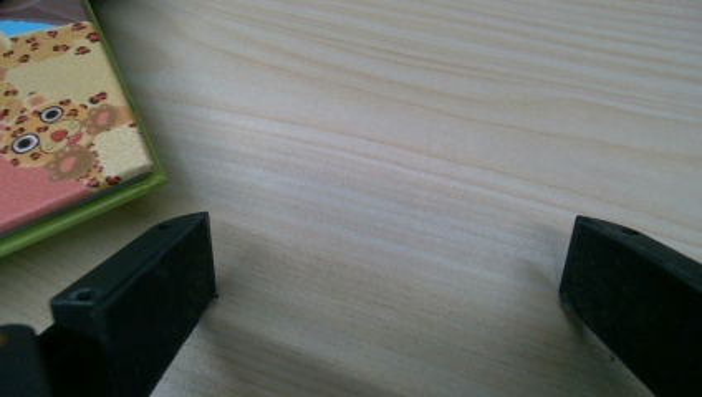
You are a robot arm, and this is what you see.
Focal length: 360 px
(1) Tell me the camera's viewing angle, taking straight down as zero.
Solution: 27°.
